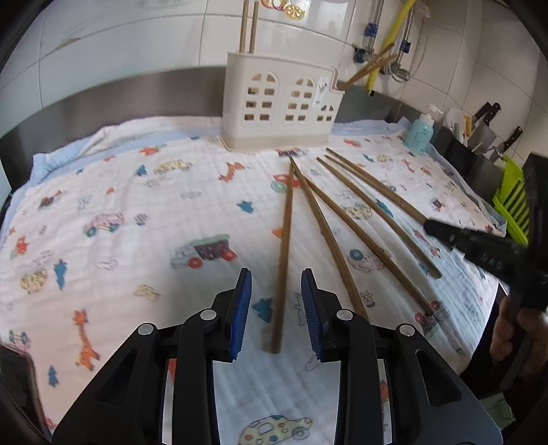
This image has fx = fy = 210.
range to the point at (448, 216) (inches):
11.1
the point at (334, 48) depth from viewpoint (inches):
14.1
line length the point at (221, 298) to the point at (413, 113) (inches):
29.8
